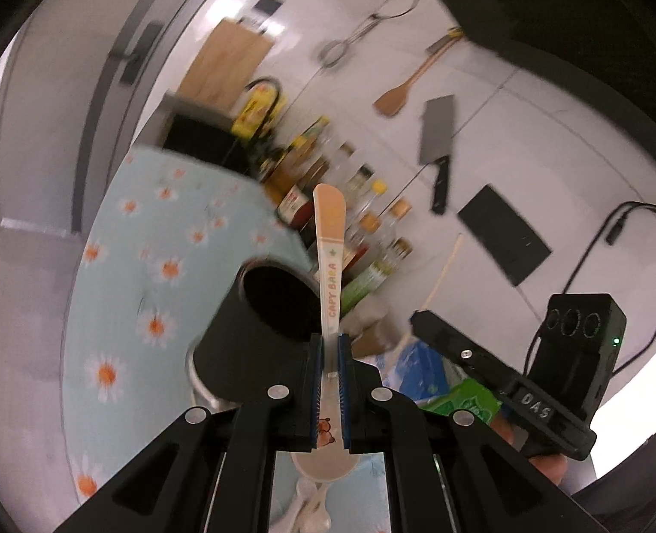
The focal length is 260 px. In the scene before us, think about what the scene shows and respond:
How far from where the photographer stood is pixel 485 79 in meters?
0.413

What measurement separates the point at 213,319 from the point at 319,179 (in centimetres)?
47.6

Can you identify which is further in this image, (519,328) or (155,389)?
(519,328)

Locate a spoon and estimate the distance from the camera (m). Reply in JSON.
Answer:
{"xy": [329, 247], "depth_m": 0.125}

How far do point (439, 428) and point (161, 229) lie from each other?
47.8 centimetres

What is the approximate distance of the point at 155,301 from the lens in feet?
1.002

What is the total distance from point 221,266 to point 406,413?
42.6 centimetres

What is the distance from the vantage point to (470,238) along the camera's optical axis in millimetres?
427

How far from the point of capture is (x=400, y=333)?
1.592 feet

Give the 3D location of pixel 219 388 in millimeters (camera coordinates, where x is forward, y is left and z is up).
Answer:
(251, 119, -132)

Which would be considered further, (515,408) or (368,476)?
(368,476)

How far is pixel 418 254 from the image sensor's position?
1.644ft

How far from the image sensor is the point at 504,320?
1.182ft

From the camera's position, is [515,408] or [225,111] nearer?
[515,408]

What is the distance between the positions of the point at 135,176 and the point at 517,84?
2.745ft

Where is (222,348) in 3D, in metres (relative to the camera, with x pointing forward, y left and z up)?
(0.226, 0.099, -0.076)

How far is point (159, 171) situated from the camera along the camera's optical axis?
490mm

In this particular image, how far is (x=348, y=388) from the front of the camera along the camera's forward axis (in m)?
0.083

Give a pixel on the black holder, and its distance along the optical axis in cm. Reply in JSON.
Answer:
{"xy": [262, 328], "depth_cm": 19.5}
